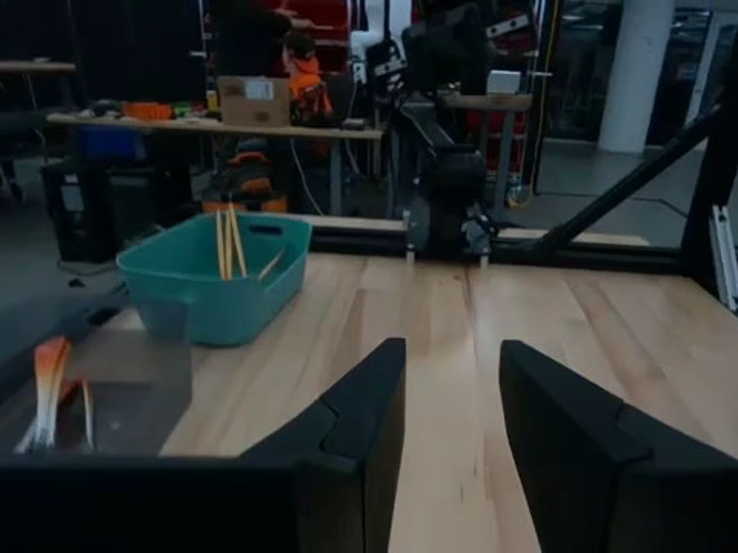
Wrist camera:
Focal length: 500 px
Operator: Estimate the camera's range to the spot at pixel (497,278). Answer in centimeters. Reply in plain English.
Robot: The estimated depth of the spot at pixel (497,278) from the camera is 67.1 cm.
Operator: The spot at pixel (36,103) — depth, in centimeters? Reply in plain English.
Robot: The spot at pixel (36,103) is at a depth of 349.6 cm.
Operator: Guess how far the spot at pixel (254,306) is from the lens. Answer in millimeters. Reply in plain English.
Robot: Relative to the camera, the spot at pixel (254,306) sits at a depth of 493 mm.
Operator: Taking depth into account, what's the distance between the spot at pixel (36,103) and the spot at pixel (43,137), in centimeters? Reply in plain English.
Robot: Measured point to point, the spot at pixel (36,103) and the spot at pixel (43,137) are 27.9 cm apart.
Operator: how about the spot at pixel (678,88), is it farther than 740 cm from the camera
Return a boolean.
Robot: false
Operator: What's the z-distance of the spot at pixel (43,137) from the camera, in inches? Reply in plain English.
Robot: From where the picture was taken, the spot at pixel (43,137) is about 134.2 in away.
